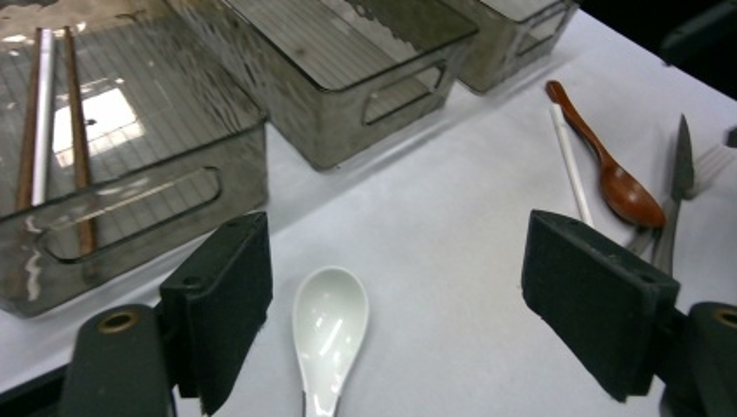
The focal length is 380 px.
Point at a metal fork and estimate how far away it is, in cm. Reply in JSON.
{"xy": [697, 185], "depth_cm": 33.8}
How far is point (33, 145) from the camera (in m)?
0.248
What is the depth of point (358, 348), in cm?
21.2
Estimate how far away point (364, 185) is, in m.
0.282
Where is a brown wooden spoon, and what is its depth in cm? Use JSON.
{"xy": [617, 169], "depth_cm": 31.7}
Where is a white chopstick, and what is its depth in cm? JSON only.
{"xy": [571, 165], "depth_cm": 32.9}
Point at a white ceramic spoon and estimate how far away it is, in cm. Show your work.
Location: (327, 336)
Opposite edges: (294, 341), (362, 341)
Apparent span = 362 - 294 = 68 px
Real span: about 3.8 cm
Depth = focal length * real span / apparent span = 380 * 3.8 / 68 = 21.2 cm
